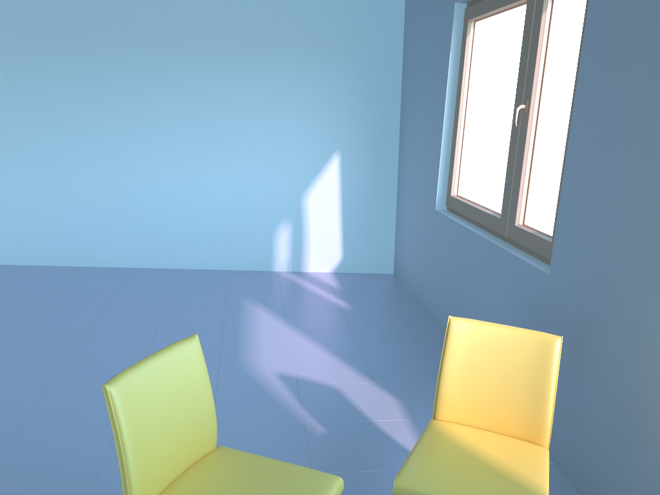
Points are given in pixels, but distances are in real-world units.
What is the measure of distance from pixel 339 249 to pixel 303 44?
5.40 feet

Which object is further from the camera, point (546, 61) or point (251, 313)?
point (251, 313)

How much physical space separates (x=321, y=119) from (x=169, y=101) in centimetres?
118

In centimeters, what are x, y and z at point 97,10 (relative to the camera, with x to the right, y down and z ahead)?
(-172, -176, 424)

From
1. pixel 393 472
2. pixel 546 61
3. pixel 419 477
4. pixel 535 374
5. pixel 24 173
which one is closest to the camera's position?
pixel 419 477

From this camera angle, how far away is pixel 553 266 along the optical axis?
2.29 meters

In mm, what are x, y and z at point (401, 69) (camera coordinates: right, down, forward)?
(580, -1437, 4609)

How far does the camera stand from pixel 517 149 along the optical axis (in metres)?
2.73

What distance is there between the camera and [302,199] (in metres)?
4.61

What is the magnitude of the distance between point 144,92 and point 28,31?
907 millimetres

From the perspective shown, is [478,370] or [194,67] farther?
[194,67]

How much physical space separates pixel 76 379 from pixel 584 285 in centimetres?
230

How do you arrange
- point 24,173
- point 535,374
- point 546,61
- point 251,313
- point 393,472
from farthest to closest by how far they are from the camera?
point 24,173 → point 251,313 → point 546,61 → point 393,472 → point 535,374

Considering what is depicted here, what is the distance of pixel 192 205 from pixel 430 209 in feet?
6.20

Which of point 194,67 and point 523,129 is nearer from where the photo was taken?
point 523,129

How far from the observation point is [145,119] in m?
4.37

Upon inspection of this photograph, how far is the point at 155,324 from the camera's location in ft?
11.4

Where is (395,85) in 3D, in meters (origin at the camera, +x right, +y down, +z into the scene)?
(0.53, -1.31, 4.62)

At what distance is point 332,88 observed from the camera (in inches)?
179

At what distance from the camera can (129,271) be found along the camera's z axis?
4513 millimetres

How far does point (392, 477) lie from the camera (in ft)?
7.01

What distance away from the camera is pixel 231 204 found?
4537mm

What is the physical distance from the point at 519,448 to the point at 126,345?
2226mm
